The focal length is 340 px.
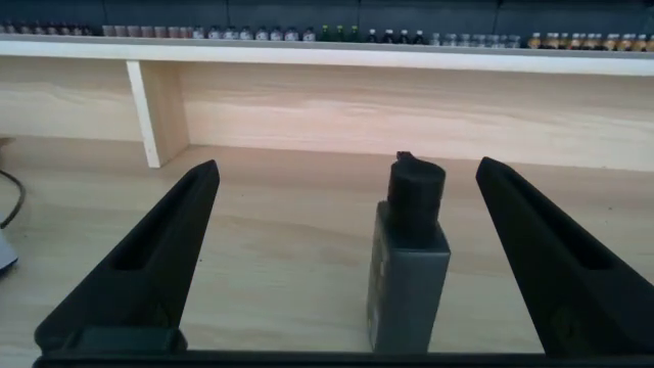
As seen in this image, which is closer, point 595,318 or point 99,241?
point 595,318

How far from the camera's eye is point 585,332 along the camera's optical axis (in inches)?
2.71

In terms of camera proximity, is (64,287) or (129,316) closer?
(129,316)

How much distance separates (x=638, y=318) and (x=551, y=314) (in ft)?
0.064

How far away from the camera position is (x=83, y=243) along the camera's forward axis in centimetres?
37.5

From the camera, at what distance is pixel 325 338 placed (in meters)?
0.277

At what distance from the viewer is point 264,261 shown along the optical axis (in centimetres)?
36.4

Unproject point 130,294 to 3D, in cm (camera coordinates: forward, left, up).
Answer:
(6.8, 4.0, -2.3)

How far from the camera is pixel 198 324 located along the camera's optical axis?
0.935 feet

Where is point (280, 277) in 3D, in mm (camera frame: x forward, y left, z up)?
(342, 45, -96)

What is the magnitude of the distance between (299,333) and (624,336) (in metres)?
0.253

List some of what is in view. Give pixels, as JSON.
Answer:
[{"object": "raised ledge", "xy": [337, 56]}, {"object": "dark pump bottle", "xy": [406, 281]}, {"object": "pale wooden counter", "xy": [265, 230]}]

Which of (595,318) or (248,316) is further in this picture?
(248,316)

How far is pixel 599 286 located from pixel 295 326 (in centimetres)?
25.4

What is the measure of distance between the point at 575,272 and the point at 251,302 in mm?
282

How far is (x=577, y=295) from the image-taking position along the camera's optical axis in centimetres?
7.1

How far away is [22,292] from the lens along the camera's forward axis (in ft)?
1.019

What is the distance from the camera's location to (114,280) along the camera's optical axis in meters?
0.071
